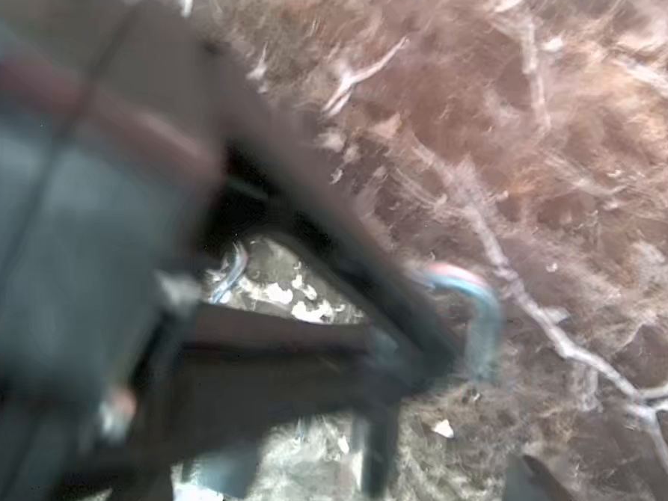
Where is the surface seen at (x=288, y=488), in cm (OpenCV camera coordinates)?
(-2.2, 10.7, 25.7)

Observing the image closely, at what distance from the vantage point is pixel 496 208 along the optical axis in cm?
29.4

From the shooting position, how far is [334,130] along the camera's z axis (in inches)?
12.04

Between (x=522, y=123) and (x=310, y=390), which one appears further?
(x=522, y=123)

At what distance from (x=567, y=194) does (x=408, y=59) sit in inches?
4.96

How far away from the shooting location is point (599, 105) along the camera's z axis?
1.020 feet

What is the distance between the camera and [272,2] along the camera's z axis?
0.330 m

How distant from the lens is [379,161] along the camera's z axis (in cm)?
30.1

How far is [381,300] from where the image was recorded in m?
0.088

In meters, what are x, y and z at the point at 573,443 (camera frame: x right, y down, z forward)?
(0.120, 0.089, 0.263)

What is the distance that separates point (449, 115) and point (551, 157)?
0.065 m

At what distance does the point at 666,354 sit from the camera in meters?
0.274

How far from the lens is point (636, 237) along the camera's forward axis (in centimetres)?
28.9

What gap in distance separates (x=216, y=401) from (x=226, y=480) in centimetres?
17.3

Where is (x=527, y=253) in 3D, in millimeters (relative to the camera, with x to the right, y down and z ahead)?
(110, 1, 287)

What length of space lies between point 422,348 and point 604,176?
251 mm

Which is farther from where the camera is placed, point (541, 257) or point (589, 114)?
point (589, 114)

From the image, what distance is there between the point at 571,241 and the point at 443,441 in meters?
0.126

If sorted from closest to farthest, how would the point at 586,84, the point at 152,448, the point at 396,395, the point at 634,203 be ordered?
the point at 152,448 < the point at 396,395 < the point at 634,203 < the point at 586,84

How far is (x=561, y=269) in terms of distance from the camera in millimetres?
285

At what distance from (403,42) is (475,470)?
23.9cm

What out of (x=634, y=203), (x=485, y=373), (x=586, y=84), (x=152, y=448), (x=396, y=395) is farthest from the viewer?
(x=586, y=84)

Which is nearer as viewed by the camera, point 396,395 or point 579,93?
point 396,395
